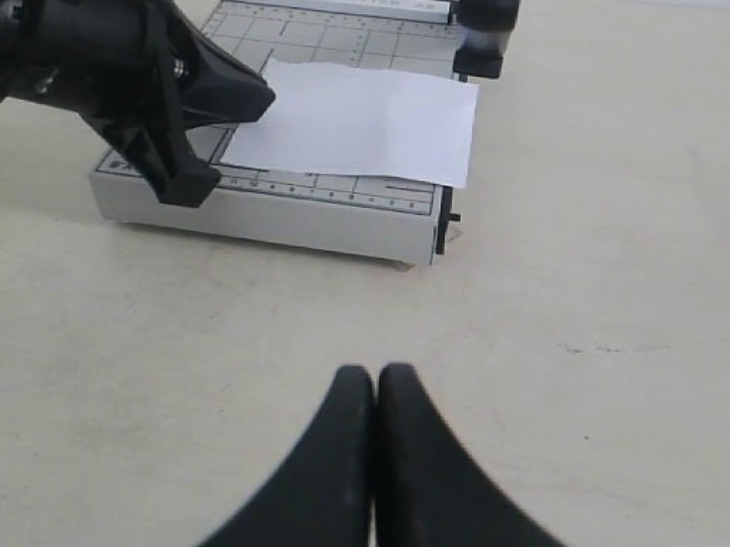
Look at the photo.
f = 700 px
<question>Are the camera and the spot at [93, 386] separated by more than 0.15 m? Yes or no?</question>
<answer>Yes</answer>
